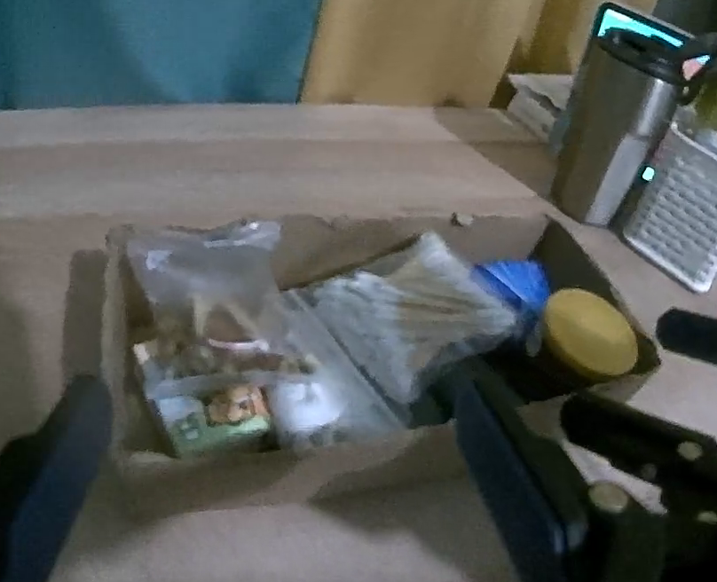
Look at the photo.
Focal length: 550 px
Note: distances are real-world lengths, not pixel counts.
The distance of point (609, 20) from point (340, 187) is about 35.4 centimeters.
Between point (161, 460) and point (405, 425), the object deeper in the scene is point (405, 425).
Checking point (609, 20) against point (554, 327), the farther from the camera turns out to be point (609, 20).
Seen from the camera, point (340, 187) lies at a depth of 42.3 centimeters.
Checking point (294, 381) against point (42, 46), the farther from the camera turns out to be point (42, 46).
